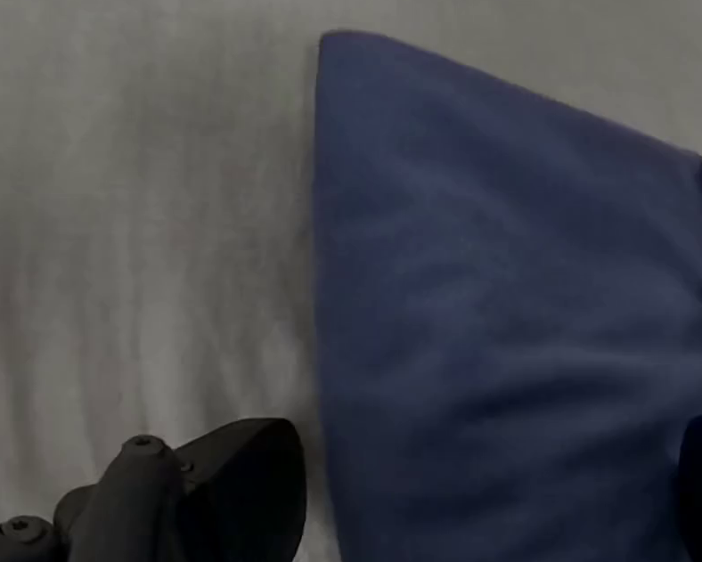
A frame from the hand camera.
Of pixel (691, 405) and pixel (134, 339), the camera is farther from pixel (691, 405).
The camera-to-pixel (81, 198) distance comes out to 0.11 m.
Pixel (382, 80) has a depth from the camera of 0.13 m.
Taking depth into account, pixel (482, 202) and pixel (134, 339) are 0.10 m apart.
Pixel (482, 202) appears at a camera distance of 0.14 m.
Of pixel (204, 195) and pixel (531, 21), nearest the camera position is pixel (204, 195).
